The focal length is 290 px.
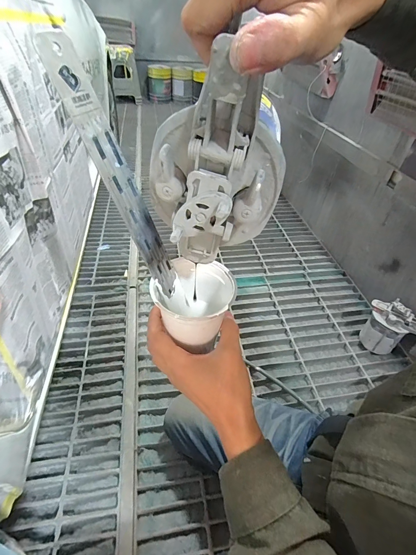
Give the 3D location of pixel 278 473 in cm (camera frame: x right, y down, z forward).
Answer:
(6.1, 17.0, 24.9)

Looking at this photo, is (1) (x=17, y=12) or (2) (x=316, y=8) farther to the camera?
(1) (x=17, y=12)

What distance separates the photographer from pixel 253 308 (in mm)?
1091

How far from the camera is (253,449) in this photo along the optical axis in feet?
0.836

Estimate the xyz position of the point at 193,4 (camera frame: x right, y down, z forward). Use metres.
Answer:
(-0.008, -0.152, 0.161)

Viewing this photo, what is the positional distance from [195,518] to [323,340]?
648 millimetres

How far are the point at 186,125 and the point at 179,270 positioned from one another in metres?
0.153

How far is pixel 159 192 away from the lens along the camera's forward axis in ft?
0.742

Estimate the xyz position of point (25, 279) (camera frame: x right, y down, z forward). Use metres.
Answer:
(-0.279, 0.004, 0.441)

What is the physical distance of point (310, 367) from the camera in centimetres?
93.6

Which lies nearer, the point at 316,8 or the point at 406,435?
the point at 316,8

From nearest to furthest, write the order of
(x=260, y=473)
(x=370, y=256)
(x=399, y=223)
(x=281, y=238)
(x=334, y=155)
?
(x=260, y=473) < (x=399, y=223) < (x=370, y=256) < (x=334, y=155) < (x=281, y=238)

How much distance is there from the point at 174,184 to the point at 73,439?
30.97 inches

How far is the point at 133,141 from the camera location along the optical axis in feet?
7.425

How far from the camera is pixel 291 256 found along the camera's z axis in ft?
4.346

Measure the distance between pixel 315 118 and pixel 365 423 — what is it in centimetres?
139.1

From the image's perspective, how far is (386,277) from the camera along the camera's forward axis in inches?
40.67

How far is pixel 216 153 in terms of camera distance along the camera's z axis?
0.193 meters

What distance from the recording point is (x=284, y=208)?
162.4 centimetres

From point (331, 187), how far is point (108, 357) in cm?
114.7

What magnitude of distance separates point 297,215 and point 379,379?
93.9cm

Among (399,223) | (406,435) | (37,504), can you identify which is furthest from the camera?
(399,223)

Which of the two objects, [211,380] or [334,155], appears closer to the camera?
[211,380]
